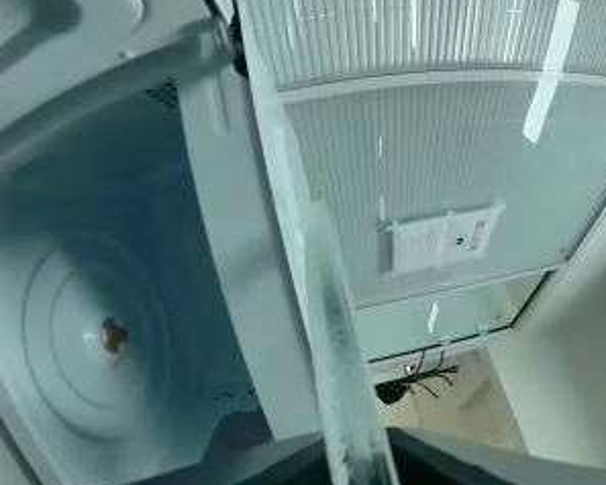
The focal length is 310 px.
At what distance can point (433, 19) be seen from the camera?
2.083ft

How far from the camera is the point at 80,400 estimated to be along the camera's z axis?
21.8 cm

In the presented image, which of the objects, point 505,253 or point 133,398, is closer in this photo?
point 133,398

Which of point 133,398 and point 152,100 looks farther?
point 133,398

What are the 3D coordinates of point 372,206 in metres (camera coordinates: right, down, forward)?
(0.241, -0.129, 1.073)

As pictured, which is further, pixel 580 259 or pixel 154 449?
pixel 580 259

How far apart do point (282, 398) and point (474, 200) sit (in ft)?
3.842

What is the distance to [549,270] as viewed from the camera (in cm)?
151.0

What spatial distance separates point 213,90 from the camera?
0.120m

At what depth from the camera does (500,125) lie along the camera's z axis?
0.849 metres

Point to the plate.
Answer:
(364, 453)

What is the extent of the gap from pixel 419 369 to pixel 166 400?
91.37 inches

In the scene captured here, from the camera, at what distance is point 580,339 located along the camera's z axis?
1.968 meters

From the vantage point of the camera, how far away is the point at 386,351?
2085mm

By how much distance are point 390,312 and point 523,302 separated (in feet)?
3.705

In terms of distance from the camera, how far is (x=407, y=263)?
1.313 m

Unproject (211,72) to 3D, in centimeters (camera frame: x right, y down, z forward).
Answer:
(-3.8, -6.8, 12.0)

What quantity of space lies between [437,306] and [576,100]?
129.5cm
